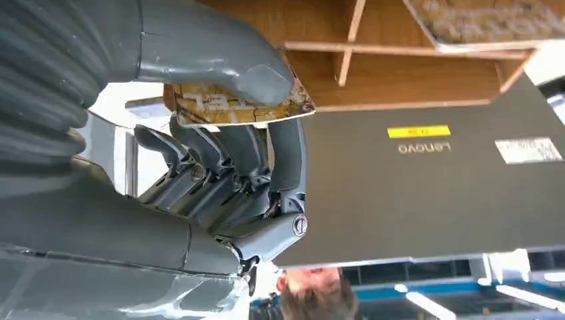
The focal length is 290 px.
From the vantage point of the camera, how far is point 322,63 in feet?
0.540

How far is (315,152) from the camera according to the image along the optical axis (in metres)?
0.319

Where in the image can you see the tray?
[400, 81]

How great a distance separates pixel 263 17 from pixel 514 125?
0.341m

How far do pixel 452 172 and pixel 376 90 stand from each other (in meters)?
0.199

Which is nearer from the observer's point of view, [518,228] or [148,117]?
[518,228]

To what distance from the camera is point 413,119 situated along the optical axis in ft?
1.109

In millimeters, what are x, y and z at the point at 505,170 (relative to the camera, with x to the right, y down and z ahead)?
(235, 9, 301)

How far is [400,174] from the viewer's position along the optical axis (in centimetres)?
30.3

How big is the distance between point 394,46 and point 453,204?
0.711 feet

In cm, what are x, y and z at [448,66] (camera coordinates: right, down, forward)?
(9.5, -5.5, 16.4)

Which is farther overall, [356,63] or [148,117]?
[148,117]

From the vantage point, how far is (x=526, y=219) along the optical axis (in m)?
0.274

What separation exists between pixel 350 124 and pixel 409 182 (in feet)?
0.302

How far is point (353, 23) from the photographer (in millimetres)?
125

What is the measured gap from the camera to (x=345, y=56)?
5.47 inches

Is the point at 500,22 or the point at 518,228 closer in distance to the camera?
the point at 500,22

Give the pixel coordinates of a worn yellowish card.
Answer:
(267, 111)

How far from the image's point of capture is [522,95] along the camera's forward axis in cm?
35.5
